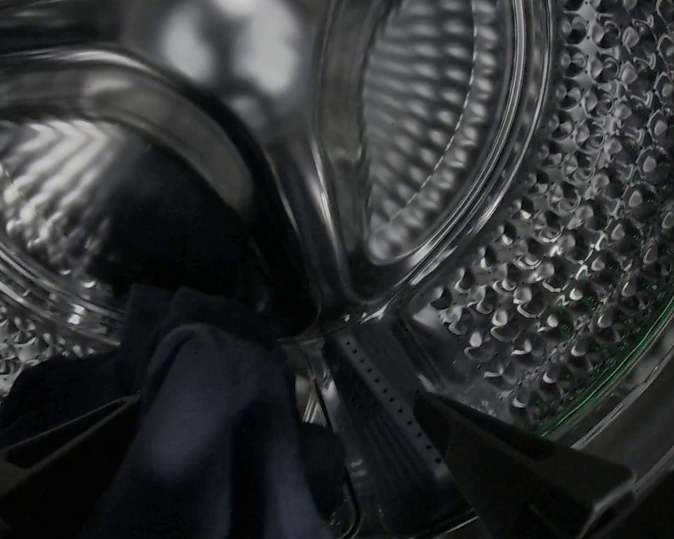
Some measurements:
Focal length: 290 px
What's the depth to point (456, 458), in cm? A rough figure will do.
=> 8
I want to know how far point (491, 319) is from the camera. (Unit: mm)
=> 224
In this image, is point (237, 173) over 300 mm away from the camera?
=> No.
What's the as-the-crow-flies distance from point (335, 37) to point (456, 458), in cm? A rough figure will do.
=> 18
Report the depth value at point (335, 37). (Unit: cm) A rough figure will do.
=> 12
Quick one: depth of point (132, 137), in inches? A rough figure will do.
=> 5
